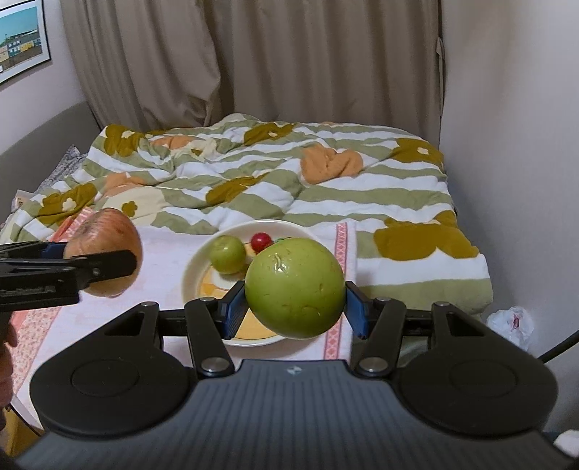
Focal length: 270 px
Query: If I'm looking through this camera, how far away is the red cherry tomato at (258, 239) (inches)? Number only.
Result: 15.1
Query: Looking at the green apple at (294, 281), how wide is it (inches)? Number only.
Result: 1.8
Query: If you stretched a string from the white plastic bag at (513, 324) straight to the red cherry tomato at (258, 239), how long would it be (inches)? Number only.
Result: 25.3
Query: How far off is the cream plate at (202, 281) from the green-striped quilt at (165, 178) (inches)? Number only.
Result: 31.2
Query: For this image, determine the depth of the green-striped quilt at (165, 178). I need it in inches. Number only.
Result: 39.4
Query: Guess how far the green apple at (294, 281) is from the lens. I need it in inches. Number only.
Result: 4.5
